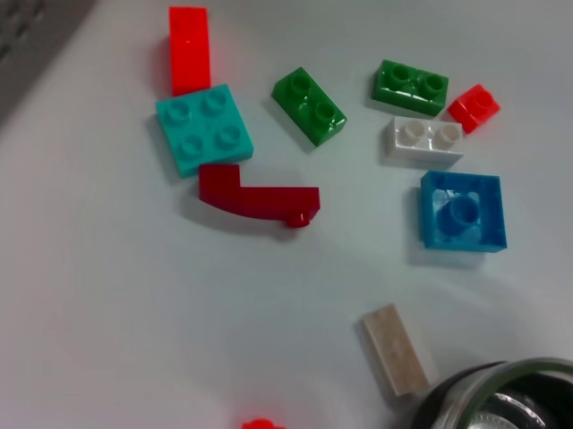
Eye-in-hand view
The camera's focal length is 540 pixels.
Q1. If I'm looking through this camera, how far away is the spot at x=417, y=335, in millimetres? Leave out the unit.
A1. 203

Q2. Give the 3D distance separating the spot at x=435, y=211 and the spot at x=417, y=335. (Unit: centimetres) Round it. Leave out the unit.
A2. 5

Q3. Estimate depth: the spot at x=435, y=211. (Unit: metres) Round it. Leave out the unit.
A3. 0.23

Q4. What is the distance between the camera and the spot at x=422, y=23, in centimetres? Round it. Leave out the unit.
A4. 26

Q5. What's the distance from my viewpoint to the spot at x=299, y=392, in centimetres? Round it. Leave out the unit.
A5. 20

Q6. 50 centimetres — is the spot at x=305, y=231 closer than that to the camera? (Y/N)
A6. Y

